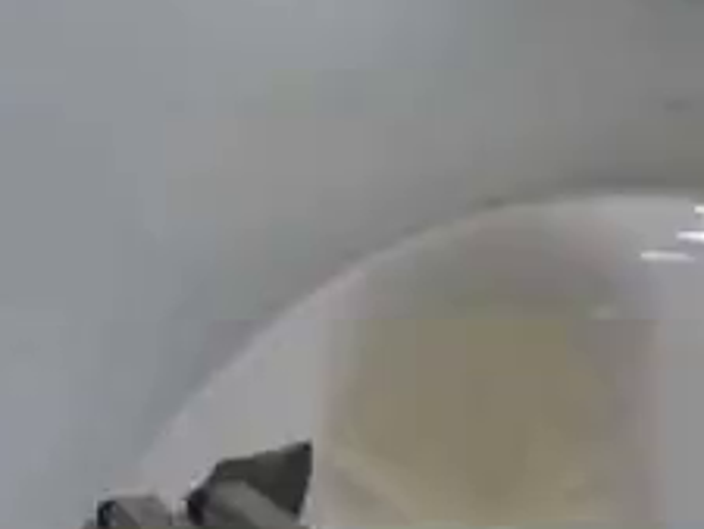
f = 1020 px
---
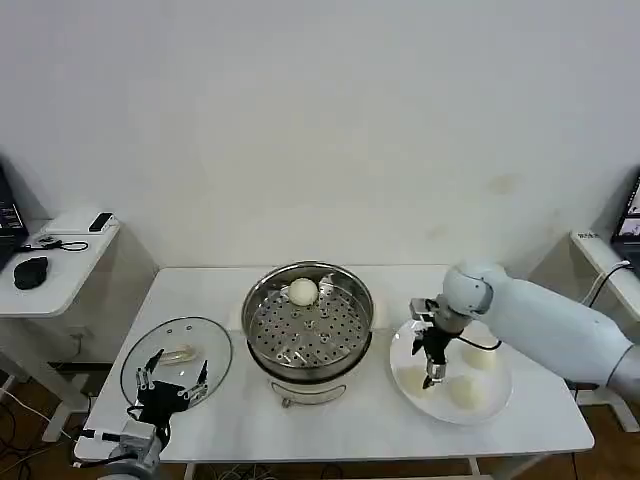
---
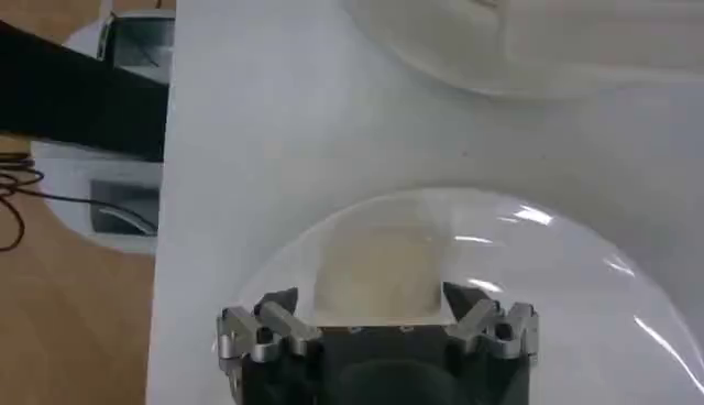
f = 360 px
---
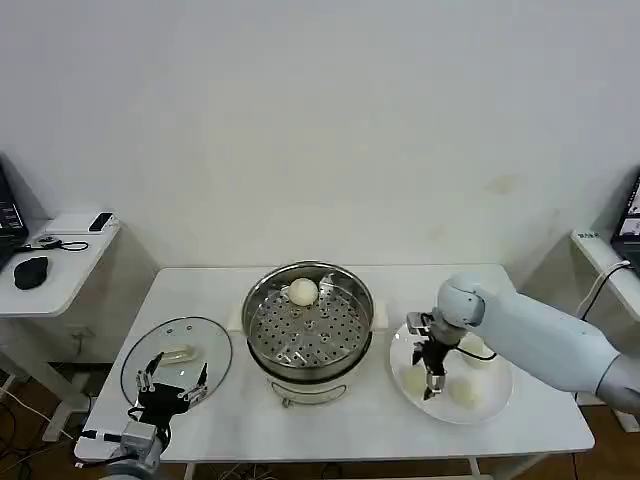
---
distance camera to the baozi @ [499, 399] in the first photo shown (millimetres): 262
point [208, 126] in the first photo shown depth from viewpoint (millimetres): 299
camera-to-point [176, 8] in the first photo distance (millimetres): 303
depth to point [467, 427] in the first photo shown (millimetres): 264
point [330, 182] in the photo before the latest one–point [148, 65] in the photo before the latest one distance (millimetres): 826
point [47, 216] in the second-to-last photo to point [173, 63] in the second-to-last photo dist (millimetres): 1139
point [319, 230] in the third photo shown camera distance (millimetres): 223
